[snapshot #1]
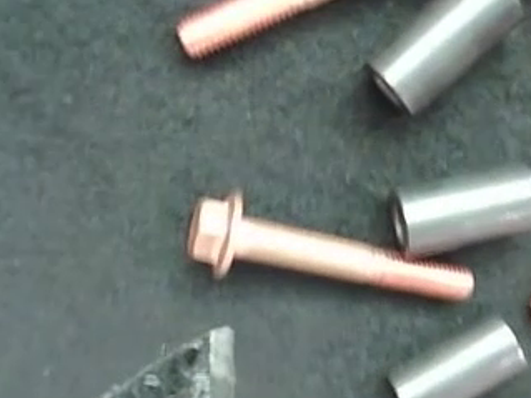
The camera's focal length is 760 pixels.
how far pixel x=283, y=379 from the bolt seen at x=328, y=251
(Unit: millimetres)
39

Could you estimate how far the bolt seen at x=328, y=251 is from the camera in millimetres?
181

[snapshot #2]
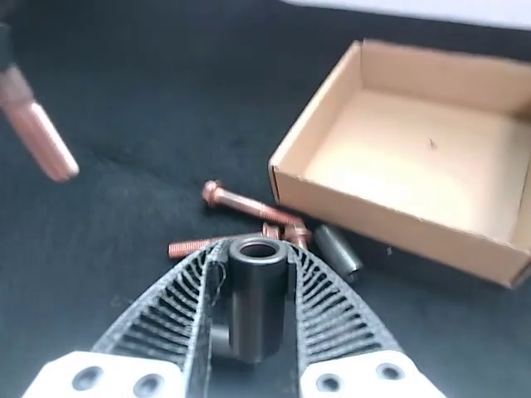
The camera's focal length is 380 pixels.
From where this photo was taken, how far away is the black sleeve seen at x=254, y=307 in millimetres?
120

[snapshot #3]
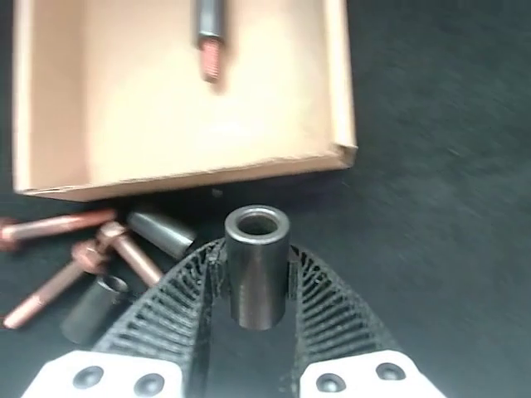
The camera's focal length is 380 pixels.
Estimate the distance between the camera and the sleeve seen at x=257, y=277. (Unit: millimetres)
112

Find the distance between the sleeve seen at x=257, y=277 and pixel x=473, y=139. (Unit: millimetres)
127

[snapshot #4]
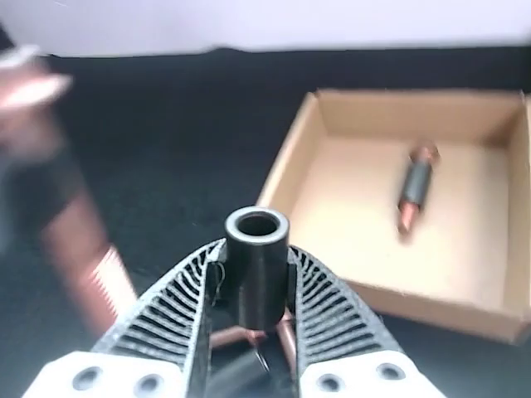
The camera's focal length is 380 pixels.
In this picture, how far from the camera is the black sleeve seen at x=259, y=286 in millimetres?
114

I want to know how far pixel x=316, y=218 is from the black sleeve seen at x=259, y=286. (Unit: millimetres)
165

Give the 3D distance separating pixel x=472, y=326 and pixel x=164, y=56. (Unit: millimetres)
456

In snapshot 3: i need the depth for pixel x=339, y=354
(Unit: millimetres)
83

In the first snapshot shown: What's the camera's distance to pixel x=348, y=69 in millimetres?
181

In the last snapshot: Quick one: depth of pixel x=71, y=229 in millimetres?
333

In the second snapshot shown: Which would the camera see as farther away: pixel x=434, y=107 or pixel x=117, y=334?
pixel x=434, y=107

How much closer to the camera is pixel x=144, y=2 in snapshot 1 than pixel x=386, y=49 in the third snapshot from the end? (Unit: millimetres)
127

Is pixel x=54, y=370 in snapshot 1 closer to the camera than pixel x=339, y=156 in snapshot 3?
No

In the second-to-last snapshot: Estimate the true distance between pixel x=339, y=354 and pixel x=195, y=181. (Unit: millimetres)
118

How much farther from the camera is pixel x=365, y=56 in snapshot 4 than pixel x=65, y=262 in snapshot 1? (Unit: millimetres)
194

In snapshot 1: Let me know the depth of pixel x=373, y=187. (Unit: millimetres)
187

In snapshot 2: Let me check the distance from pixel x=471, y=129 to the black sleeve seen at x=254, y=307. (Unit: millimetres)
240

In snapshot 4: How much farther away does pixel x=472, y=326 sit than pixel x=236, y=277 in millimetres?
73

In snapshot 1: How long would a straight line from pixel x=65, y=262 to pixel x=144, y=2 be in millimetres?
64

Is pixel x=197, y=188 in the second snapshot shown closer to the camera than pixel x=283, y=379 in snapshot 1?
No

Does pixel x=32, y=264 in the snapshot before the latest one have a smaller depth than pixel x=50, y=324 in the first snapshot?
No

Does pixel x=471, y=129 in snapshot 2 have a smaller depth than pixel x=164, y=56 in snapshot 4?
Yes

